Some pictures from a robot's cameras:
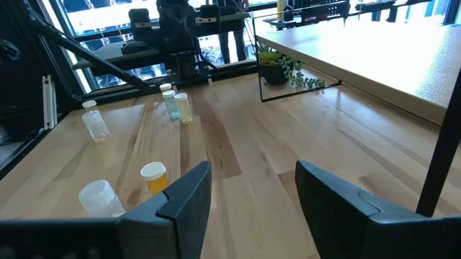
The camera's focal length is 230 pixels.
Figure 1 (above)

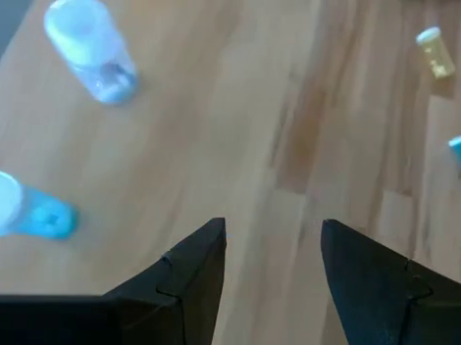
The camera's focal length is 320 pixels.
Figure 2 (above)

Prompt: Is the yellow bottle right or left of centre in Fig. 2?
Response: right

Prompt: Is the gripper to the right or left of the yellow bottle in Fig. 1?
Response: right

